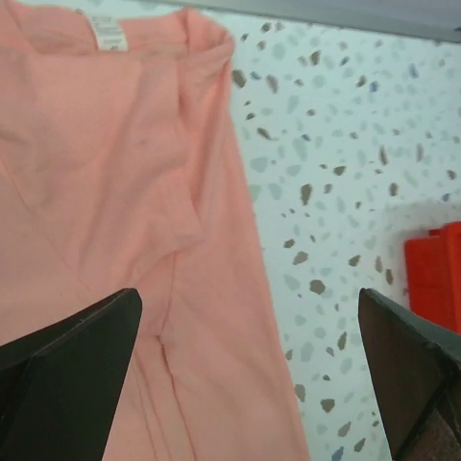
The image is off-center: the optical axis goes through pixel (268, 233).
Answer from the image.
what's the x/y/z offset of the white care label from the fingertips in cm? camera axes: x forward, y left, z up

16.9, 12.8, 19.5

